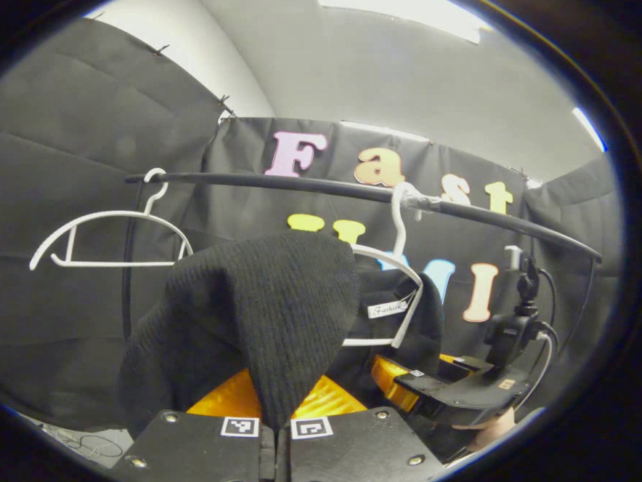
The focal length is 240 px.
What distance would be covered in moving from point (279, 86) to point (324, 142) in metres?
1.88

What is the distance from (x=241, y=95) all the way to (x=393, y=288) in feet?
7.94

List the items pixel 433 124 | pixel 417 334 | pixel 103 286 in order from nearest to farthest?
pixel 417 334 → pixel 103 286 → pixel 433 124

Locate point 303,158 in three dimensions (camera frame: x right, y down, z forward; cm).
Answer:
(-7.3, -45.3, 106.3)

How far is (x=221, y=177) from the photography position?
288 millimetres

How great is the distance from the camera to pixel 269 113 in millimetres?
2537

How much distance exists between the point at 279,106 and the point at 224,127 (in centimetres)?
189.3

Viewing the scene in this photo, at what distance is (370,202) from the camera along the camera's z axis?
3.333 feet

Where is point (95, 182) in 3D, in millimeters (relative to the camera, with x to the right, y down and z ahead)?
(-754, -240, 485)

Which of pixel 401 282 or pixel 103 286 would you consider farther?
pixel 103 286

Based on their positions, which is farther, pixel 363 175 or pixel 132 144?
pixel 363 175

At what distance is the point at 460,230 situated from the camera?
35.61 inches

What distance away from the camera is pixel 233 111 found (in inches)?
48.85

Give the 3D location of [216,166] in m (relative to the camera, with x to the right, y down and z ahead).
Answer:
(-0.517, -0.440, 1.034)

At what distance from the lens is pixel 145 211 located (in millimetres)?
315

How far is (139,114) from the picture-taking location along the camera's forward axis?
597mm

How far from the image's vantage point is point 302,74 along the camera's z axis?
1.90 metres

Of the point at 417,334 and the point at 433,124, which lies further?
the point at 433,124

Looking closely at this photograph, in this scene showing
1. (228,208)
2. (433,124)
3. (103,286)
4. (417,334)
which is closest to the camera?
(417,334)

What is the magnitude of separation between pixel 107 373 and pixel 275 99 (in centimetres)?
333.2

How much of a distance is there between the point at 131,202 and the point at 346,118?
2786mm

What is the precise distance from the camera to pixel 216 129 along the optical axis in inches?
44.36

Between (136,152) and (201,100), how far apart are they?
0.59 metres
